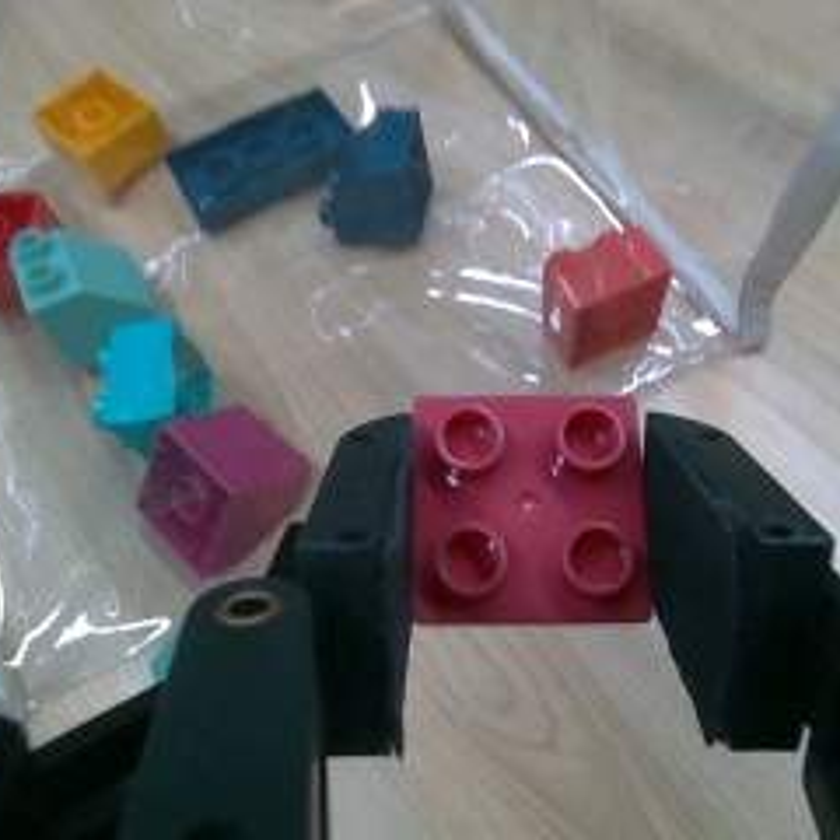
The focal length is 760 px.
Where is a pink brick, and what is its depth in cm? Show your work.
Location: (530, 516)
Edges: (532, 397), (532, 621)
Size in pixels = 621 - 397 = 224 px
Physical size: about 3.2 cm
Distance from the camera = focal length * physical size / size in pixels = 760 * 3.2 / 224 = 10.9 cm
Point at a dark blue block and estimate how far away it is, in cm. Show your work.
Location: (271, 152)
Edges: (187, 194), (345, 119)
Size in pixels = sqrt((345 - 187)^2 + (194 - 119)^2) = 175 px
Physical size: about 6.2 cm
Distance from the camera = focal length * physical size / size in pixels = 760 * 6.2 / 175 = 26.9 cm
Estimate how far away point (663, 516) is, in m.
0.09
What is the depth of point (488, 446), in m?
0.11
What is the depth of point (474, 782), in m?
0.19
